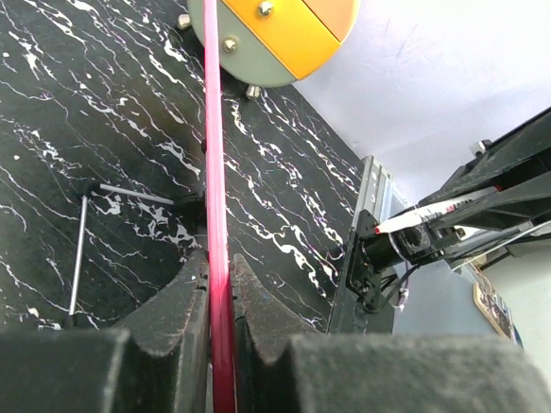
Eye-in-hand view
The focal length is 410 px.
range to the thin metal rod at (79, 254) ... 354 millimetres.
less depth (the spot at (200, 218) vs the spot at (328, 186)) ... The spot at (200, 218).
the spot at (443, 6) depth beyond the spot at (216, 84) ... 550 millimetres.
the spot at (295, 142) camera distance ... 735 millimetres.
the spot at (306, 142) observed depth ... 765 millimetres.
the spot at (393, 252) depth value ... 684 millimetres.
